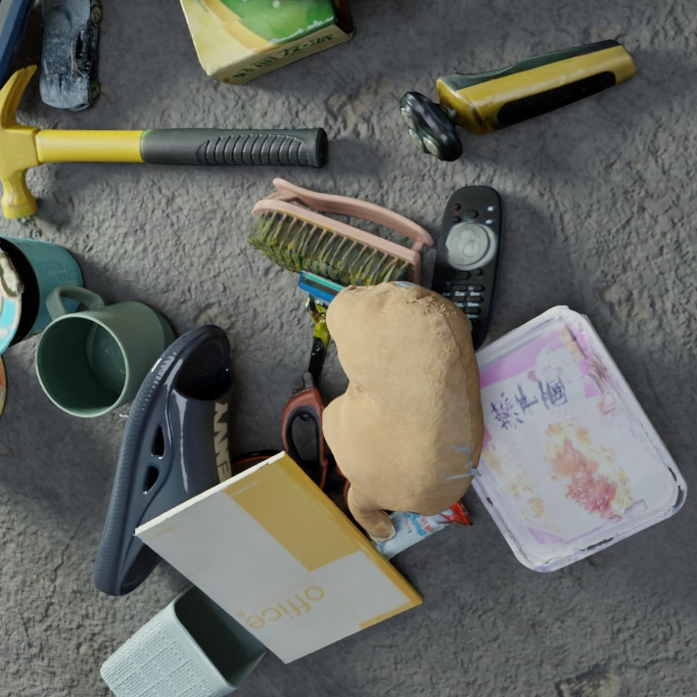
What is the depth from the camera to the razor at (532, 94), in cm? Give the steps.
Opposite edges: (410, 135), (617, 42)
Actual size across the view ≈ 16.6 cm
Apparent size = √((617 − 410)² + (135 − 42)²) = 227 px
Focal length ≈ 900 px
Depth = focal length × actual size / apparent size = 900 × 16.6 / 227 = 65.8 cm
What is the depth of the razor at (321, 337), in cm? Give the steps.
Opposite edges: (337, 282), (313, 386)
Actual size across the view ≈ 8.7 cm
Apparent size = √((337 − 313)² + (386 − 282)²) = 107 px
Depth = focal length × actual size / apparent size = 900 × 8.7 / 107 = 73.2 cm
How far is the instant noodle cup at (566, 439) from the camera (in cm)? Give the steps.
Opposite edges: (493, 341), (613, 544)
Actual size across the view ≈ 18.0 cm
Apparent size = √((613 − 493)² + (544 − 341)²) = 236 px
Depth = focal length × actual size / apparent size = 900 × 18.0 / 236 = 68.6 cm
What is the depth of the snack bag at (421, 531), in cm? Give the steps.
Opposite edges: (374, 544), (464, 506)
Actual size across the view ≈ 8.1 cm
Apparent size = √((464 − 374)² + (544 − 506)²) = 98 px
Depth = focal length × actual size / apparent size = 900 × 8.1 / 98 = 74.4 cm
